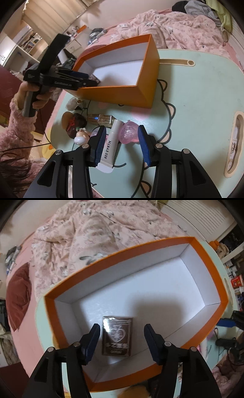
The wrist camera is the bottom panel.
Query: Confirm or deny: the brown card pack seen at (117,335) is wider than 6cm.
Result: no
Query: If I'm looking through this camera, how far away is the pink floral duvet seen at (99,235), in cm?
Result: In this image, the depth of the pink floral duvet seen at (99,235) is roughly 28.0cm.
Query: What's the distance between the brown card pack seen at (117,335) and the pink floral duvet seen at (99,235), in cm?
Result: From the brown card pack seen at (117,335) to the pink floral duvet seen at (99,235) it is 34.4cm.
